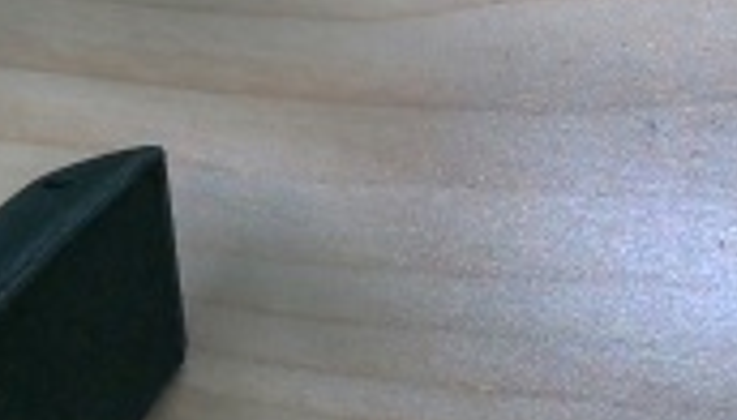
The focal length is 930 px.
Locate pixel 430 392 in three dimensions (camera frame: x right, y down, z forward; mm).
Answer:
(6, 16, 86)

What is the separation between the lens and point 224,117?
3.89 inches

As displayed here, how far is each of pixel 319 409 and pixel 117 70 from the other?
1.68 inches

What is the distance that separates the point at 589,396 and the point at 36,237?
4.8 centimetres

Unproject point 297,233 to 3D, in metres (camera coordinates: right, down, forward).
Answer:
(-0.007, 0.002, 0.093)

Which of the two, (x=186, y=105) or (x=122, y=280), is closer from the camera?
(x=122, y=280)

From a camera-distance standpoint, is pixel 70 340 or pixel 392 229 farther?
pixel 392 229

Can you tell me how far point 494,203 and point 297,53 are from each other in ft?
0.089

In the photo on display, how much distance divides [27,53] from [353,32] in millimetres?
35

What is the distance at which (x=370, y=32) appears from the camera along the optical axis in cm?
10.0

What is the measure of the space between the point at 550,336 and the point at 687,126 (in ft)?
0.084

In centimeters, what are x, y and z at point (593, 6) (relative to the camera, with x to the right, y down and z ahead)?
(2.4, -2.2, 9.7)

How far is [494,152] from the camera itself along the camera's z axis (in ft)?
0.304

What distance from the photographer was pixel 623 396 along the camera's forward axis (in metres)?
0.083

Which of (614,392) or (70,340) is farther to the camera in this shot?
(614,392)

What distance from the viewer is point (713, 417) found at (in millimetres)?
81

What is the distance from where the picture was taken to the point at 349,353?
88 mm

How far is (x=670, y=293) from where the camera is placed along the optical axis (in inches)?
3.34

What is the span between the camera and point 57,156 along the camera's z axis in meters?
0.100

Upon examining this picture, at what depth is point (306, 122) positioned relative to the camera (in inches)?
3.83

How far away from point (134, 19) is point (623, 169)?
2.17 inches
